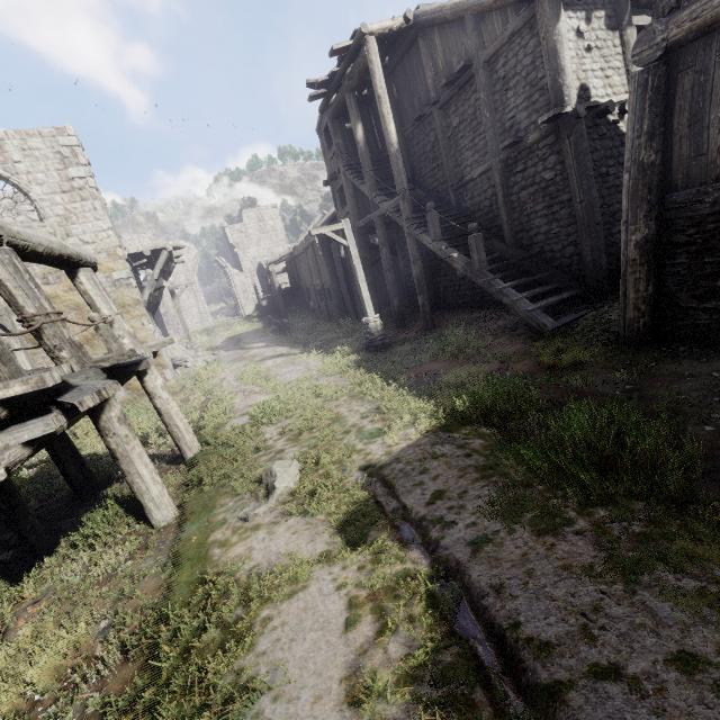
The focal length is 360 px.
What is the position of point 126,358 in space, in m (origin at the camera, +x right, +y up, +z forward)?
(-3.50, 0.03, 5.39)

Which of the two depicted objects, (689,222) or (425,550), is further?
(689,222)

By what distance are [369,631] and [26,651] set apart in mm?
3923

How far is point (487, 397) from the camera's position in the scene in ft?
19.8

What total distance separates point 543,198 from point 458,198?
12.7 ft

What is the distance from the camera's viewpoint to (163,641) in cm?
359

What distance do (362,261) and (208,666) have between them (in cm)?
1672

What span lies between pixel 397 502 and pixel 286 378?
344 inches

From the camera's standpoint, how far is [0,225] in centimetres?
485

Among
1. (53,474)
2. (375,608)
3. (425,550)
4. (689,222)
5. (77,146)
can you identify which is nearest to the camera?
(375,608)

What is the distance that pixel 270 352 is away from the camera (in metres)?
18.1

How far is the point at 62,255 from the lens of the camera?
6270mm

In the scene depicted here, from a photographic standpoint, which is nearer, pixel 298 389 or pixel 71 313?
pixel 298 389

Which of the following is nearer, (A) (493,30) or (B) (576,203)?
(B) (576,203)

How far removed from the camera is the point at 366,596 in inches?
124

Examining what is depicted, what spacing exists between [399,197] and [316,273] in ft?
42.9

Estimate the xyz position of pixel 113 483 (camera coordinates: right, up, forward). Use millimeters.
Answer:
(-5777, -2882, 8422)

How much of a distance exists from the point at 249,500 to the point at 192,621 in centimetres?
193

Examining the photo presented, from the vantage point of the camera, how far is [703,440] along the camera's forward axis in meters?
4.06

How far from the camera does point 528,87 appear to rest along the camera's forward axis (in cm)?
994

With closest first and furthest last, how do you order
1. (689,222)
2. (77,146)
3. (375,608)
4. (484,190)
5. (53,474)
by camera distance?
(375,608)
(689,222)
(53,474)
(484,190)
(77,146)

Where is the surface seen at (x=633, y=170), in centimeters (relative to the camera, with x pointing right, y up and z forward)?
(466, 323, 612)

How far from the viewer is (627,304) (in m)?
6.81
